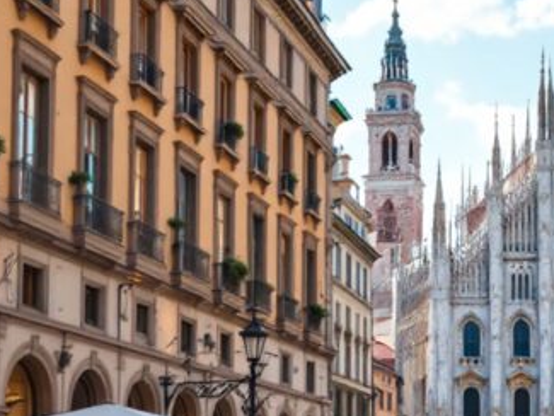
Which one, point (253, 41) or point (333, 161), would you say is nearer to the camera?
point (253, 41)

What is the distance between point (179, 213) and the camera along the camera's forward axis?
38.0m

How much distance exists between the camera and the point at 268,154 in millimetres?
45079

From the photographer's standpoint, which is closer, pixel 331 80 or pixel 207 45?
pixel 207 45

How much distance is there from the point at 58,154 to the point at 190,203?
8013 mm

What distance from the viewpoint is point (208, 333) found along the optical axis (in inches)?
1559

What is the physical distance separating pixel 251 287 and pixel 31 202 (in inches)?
557

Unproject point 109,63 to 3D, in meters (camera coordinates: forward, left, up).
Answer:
(33.12, 3.28, 2.83)

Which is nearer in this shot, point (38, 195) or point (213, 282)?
point (38, 195)

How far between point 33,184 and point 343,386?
115ft

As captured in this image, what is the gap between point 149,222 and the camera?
3593cm

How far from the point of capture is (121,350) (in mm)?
33946

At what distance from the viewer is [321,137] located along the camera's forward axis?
5150cm

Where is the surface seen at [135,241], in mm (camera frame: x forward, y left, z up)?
(34642, 2925, -695)

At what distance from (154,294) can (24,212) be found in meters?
7.45

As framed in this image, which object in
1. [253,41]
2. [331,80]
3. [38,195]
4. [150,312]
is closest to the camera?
[38,195]

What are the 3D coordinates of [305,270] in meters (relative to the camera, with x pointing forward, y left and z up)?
(49.88, -0.87, -1.88)

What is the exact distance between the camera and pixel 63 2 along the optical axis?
31.5m

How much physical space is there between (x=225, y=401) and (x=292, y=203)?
26.9ft

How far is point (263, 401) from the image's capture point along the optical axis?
4154 centimetres

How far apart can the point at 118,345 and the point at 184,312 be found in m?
4.71

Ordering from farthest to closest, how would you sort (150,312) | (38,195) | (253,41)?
(253,41), (150,312), (38,195)

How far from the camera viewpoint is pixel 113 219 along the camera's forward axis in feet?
109
